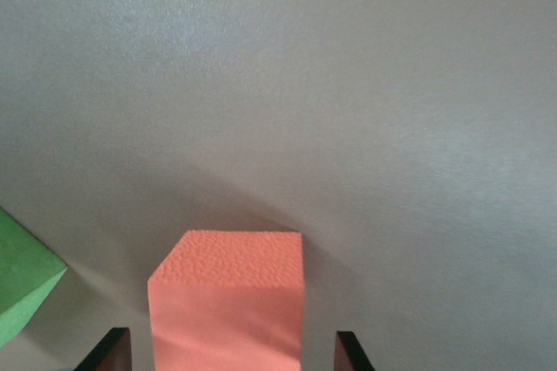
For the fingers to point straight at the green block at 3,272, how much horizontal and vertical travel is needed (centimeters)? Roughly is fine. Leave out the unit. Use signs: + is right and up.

[-11, 3]

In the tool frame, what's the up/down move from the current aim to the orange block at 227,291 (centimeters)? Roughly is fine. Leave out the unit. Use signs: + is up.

4

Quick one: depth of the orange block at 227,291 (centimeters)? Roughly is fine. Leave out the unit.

14

